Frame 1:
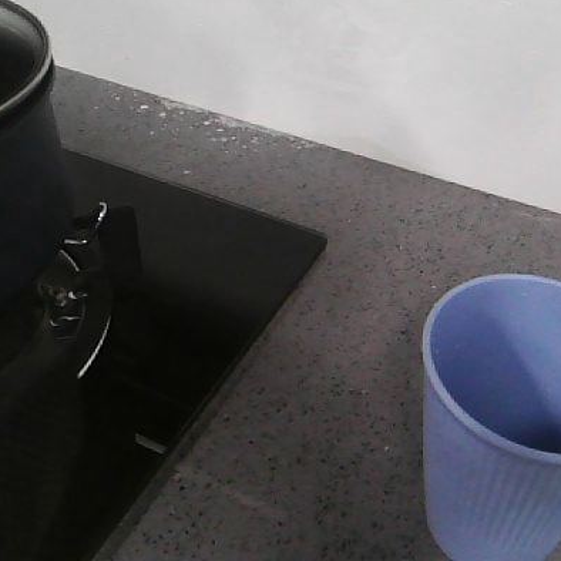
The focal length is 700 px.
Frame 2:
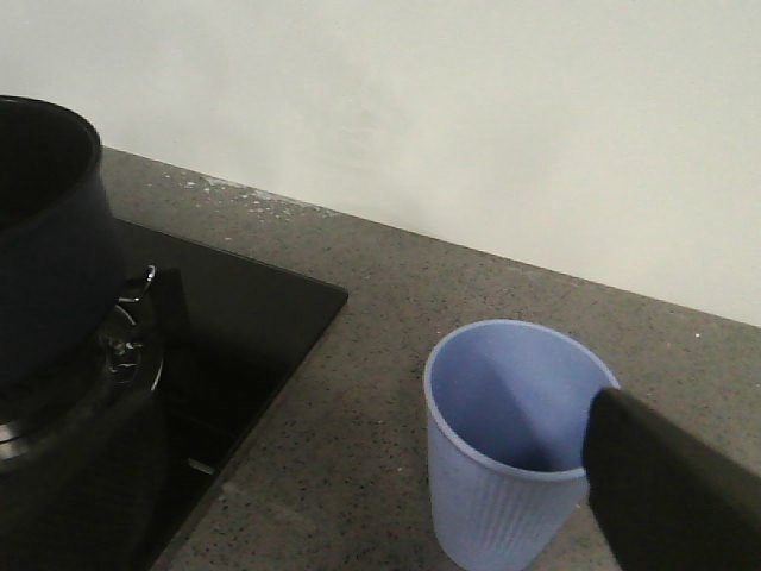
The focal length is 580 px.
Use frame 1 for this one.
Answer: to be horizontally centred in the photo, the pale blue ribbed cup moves left.
